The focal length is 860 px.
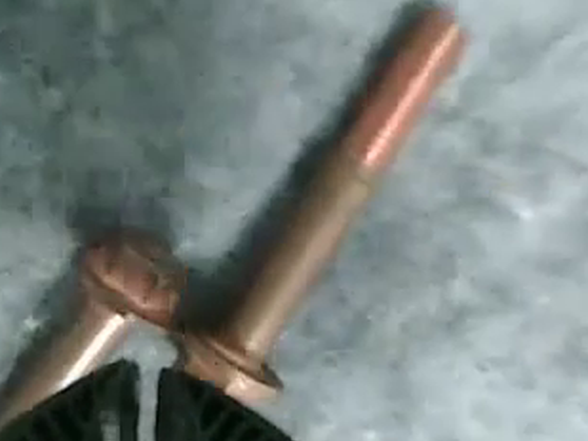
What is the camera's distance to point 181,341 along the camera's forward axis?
139 millimetres

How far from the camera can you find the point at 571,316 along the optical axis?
14.9 cm

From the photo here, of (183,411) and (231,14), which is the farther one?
(231,14)

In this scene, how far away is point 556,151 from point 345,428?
58 millimetres

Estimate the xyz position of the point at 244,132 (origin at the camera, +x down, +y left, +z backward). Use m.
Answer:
(-0.014, 0.008, -0.138)

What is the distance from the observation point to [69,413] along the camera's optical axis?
0.371 feet

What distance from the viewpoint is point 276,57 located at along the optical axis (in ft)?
0.448

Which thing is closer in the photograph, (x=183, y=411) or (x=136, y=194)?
(x=183, y=411)

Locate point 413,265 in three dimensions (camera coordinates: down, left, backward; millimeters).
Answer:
(7, -20, -144)

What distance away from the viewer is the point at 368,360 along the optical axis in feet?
0.479

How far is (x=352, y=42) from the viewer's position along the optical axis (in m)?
0.138

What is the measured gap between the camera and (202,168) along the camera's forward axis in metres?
0.138

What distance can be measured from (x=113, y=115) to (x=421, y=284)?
5.8cm

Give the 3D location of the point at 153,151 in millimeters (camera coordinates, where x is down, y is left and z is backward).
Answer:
(-11, 23, -136)

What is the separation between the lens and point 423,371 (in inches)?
5.81

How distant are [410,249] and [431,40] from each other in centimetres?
3.4

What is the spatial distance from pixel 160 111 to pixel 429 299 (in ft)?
0.178

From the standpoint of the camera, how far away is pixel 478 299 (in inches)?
5.77

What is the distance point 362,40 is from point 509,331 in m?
0.054

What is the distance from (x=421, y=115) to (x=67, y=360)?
0.070m
